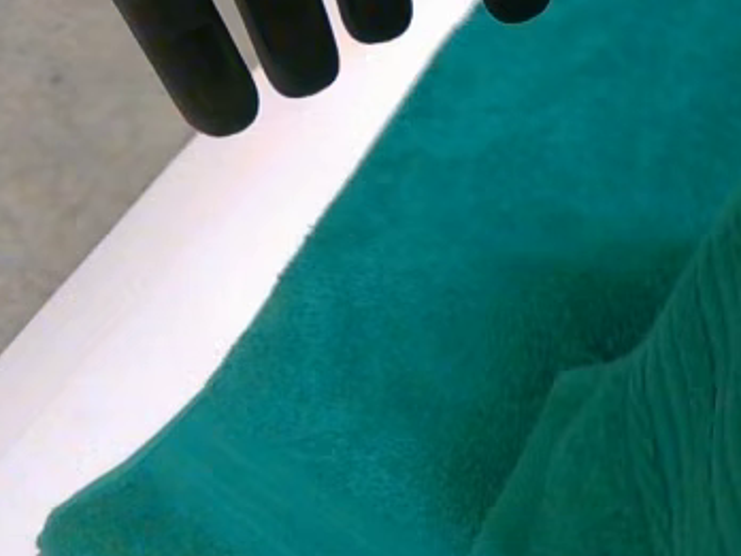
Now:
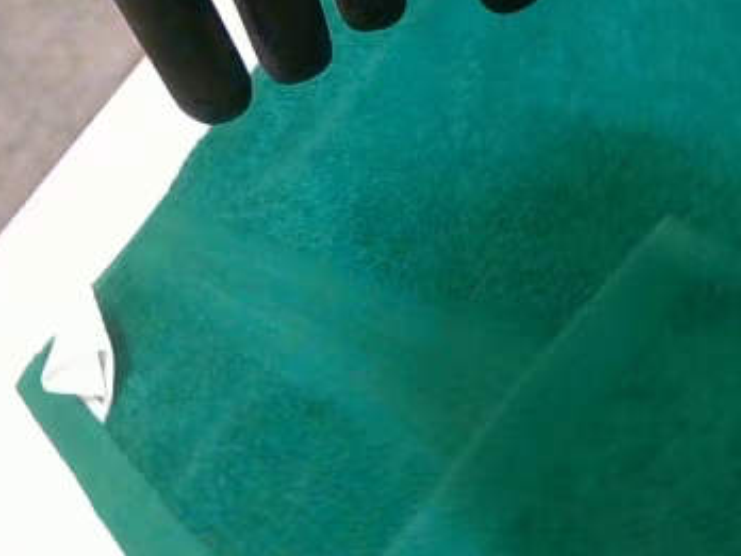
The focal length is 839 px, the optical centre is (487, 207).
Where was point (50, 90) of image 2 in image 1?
[112, 158]
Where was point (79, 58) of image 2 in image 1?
[141, 129]
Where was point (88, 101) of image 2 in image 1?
[146, 168]
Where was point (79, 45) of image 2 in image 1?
[142, 117]
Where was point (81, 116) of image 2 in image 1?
[139, 182]
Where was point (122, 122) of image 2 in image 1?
[176, 192]
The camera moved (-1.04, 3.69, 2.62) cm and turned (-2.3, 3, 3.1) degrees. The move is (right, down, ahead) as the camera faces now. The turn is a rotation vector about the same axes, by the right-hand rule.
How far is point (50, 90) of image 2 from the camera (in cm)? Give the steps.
Match in image 1: (112, 158)
Lens distortion: small
With the camera's turn undone = (112, 158) rotated by (2.3, -3, -3.1) degrees = (54, 145)
Shift in y = 145 - 90 = 55 px
Pixels from centre = 145 - 207 = -62 px
Depth = (focal length * move down - pixels from centre * move ahead) / shift = (839 * 3.69 - (-62) * 2.62) / 55 = (3095.91 - (-162.44)) / 55 = 3258.35 / 55 = 59.2 cm
